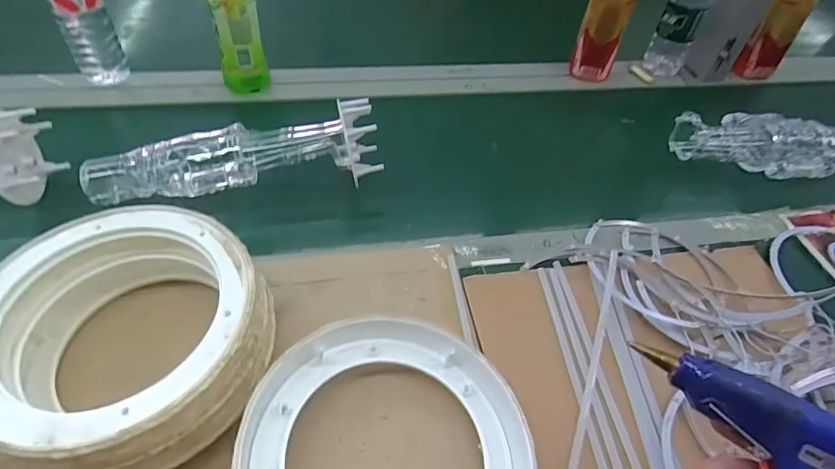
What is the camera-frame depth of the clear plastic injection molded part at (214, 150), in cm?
54.9
